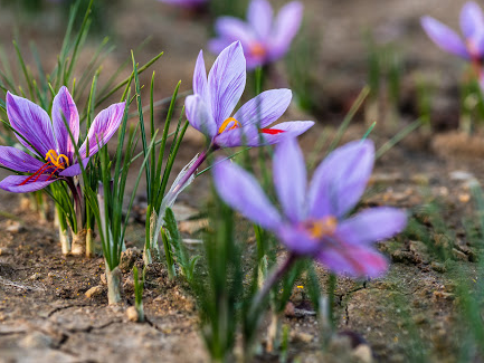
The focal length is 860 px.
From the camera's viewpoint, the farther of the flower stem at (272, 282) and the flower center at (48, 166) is the flower center.
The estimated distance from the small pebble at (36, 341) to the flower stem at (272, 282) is 9 centimeters.
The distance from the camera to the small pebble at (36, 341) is 31 centimeters.
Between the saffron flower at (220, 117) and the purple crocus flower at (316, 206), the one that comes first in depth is the purple crocus flower.
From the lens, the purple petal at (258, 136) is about 32 centimeters away.
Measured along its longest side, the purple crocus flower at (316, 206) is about 6 centimeters.
